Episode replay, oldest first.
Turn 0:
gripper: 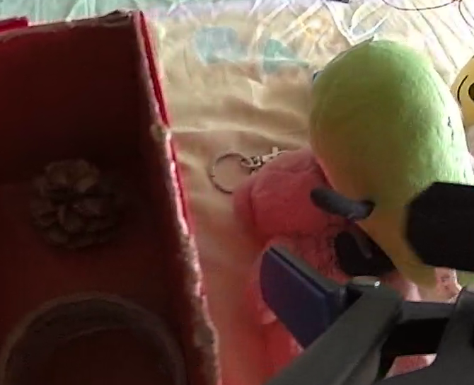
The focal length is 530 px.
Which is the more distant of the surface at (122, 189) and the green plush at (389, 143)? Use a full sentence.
Of the surface at (122, 189) and the green plush at (389, 143), the one with the larger depth is the surface at (122, 189).
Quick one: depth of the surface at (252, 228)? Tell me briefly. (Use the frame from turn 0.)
The depth of the surface at (252, 228) is 29.7cm.
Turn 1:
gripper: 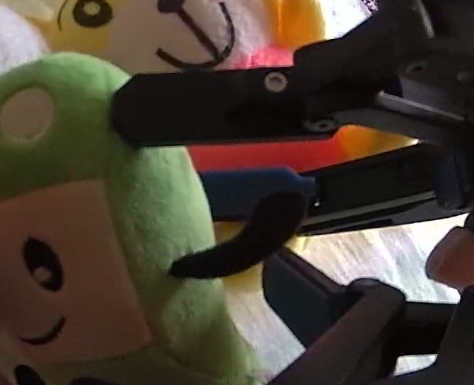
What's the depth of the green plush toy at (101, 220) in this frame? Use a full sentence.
From where the picture was taken, the green plush toy at (101, 220) is about 11.4cm away.
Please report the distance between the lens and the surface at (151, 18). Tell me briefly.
The surface at (151, 18) is at a depth of 20.4cm.
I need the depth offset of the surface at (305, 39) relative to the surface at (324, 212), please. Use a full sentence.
The depth offset of the surface at (305, 39) relative to the surface at (324, 212) is 4.6cm.
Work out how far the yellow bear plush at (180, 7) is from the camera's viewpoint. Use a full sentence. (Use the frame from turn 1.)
From where the picture was taken, the yellow bear plush at (180, 7) is about 20.6cm away.
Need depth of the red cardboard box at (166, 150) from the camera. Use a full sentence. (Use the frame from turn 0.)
Looking through the camera, the red cardboard box at (166, 150) is about 18.5cm away.
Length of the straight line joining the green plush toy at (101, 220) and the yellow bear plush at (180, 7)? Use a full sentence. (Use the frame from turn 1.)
In the real scene, the green plush toy at (101, 220) and the yellow bear plush at (180, 7) are separated by 12.4cm, point to point.
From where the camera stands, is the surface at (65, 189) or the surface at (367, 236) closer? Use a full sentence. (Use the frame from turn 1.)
The nearer to the camera, of the surface at (65, 189) and the surface at (367, 236), is the surface at (65, 189).
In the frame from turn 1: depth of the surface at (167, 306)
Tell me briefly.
From the lens, the surface at (167, 306) is about 12.1cm away.
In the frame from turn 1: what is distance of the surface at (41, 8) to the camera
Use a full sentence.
From where the picture was taken, the surface at (41, 8) is about 26.6cm away.
